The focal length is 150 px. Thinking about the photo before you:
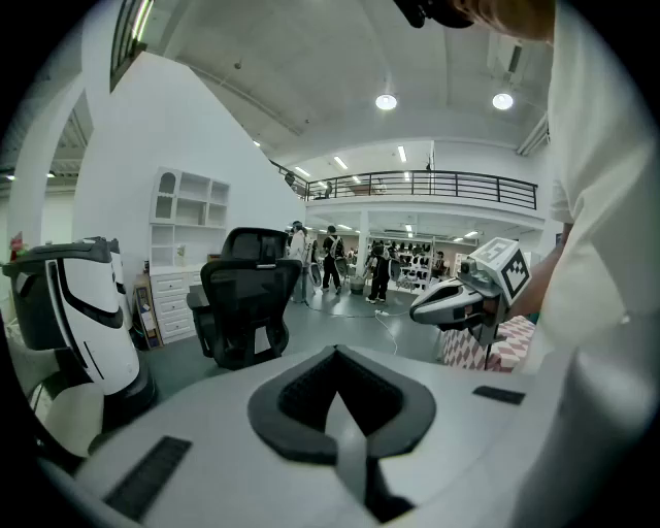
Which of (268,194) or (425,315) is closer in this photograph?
(425,315)

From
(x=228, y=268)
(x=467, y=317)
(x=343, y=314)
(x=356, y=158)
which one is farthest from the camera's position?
(x=356, y=158)

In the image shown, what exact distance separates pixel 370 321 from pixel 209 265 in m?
2.196

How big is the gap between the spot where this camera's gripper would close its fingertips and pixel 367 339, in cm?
187.9

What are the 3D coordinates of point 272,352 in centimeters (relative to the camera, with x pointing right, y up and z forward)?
(-35.2, -52.6, 81.4)

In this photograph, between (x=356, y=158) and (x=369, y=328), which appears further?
(x=356, y=158)

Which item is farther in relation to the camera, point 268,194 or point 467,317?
point 268,194

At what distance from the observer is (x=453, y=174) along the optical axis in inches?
128.80

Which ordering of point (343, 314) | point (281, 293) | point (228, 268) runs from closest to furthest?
point (228, 268)
point (281, 293)
point (343, 314)

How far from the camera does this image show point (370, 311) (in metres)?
2.619

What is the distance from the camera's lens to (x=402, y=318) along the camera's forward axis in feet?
7.838

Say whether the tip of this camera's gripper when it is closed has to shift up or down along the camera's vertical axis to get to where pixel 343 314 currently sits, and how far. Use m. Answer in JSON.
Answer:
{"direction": "down", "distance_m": 0.768}

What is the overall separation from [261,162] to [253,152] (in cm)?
23.2

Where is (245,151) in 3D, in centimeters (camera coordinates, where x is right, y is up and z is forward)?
(-137.4, 179.2, 197.1)

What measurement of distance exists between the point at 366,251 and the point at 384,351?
3368mm

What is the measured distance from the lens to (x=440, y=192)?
360.9cm

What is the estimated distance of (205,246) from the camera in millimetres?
1763

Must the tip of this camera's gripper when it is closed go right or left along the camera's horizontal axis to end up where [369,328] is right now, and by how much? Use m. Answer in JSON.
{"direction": "right", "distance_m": 0.505}

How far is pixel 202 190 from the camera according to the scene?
1.582 metres

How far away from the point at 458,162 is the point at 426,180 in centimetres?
110.5

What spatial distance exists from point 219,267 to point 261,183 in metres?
2.432

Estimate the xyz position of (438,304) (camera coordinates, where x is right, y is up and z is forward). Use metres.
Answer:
(0.151, -0.059, 0.192)

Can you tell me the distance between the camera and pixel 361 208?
4.524 m

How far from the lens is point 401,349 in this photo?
153.8 centimetres

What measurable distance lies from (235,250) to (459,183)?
5090 mm

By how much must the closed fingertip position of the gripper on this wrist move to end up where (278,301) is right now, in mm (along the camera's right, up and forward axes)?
(-308, -162, 726)

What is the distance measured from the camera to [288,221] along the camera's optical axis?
3.135 m
